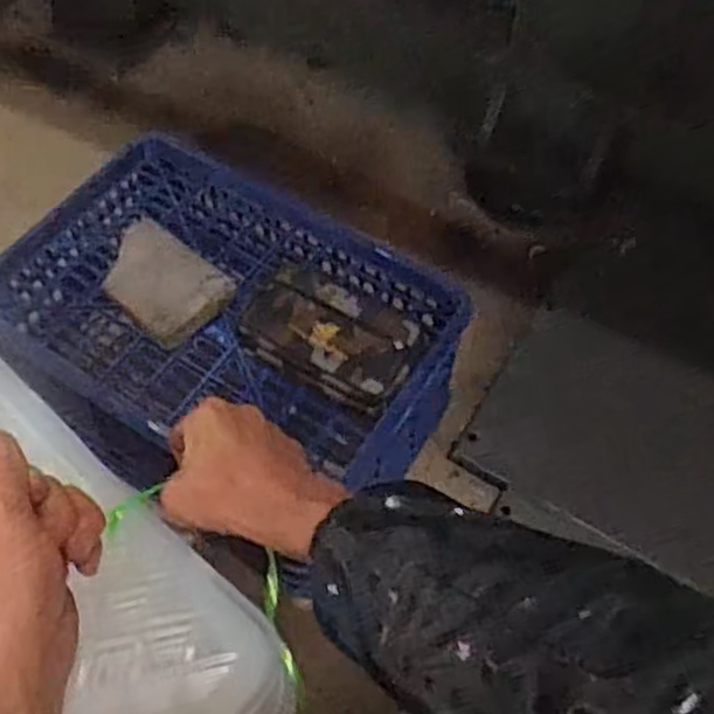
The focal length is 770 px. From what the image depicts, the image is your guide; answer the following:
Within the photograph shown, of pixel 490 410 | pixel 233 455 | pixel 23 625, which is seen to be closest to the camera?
pixel 23 625

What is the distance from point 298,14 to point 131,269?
65.4cm

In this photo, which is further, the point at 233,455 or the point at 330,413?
the point at 330,413

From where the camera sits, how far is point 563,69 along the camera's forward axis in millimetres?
1020

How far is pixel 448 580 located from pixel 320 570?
2.98 inches

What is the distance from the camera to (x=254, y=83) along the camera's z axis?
50.80 inches

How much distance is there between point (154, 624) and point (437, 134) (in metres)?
0.889

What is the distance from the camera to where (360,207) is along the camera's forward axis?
1187mm

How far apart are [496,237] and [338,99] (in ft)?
1.189

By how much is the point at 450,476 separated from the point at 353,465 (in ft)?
0.734

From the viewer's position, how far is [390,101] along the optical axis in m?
1.200

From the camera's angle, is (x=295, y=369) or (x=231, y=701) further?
(x=295, y=369)

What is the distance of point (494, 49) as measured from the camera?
42.16 inches

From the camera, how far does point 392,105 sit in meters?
1.196

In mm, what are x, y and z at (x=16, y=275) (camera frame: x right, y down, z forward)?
(-376, -90, 836)

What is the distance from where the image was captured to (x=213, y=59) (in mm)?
1298

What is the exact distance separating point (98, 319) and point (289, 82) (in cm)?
64.2

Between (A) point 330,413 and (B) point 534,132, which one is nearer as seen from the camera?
(A) point 330,413

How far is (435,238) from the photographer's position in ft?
3.840

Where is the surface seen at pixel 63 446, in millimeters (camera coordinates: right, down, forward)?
(-189, 58, 491)

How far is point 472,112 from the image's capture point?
1.104 metres

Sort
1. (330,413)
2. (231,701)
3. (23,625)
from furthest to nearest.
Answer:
(330,413) > (231,701) > (23,625)

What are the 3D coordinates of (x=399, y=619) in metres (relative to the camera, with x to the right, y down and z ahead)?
(0.019, 0.120, 0.358)
